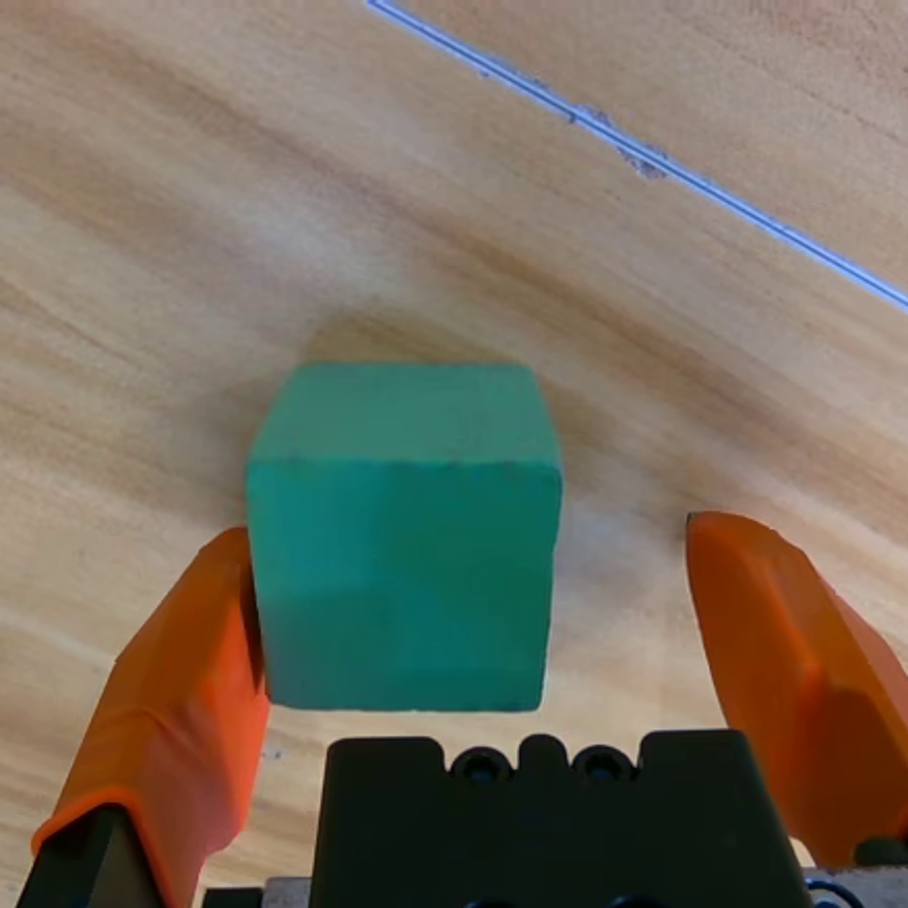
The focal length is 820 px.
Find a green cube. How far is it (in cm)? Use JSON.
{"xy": [404, 532], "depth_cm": 10.6}
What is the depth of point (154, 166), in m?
0.12
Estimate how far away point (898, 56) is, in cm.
11.5
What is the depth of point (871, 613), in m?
0.16
